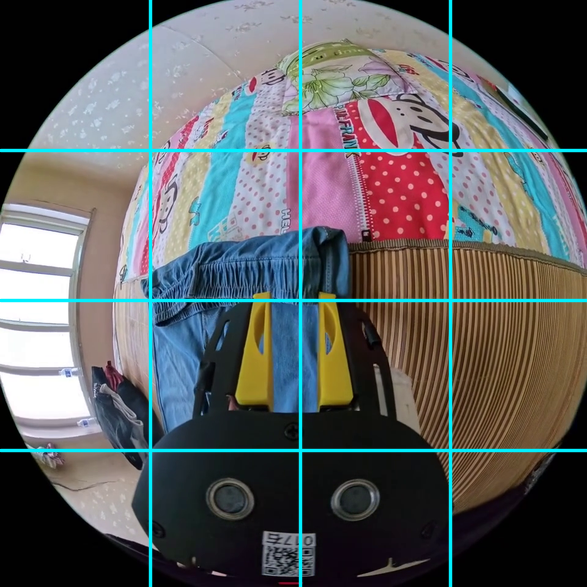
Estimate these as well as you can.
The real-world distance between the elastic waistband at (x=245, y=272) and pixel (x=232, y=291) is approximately four centimetres.
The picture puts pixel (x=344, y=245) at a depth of seventeen centimetres.
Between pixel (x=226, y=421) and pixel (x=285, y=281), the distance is fifteen centimetres.
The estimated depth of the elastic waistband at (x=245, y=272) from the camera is twenty-one centimetres.
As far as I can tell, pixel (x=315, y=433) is four centimetres from the camera.
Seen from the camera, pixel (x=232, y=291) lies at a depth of twenty-three centimetres.
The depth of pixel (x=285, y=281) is nineteen centimetres.
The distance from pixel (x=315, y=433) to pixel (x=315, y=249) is sixteen centimetres.
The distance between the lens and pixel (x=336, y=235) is eighteen centimetres.
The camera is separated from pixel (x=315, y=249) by eighteen centimetres.
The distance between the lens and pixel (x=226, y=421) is five centimetres.
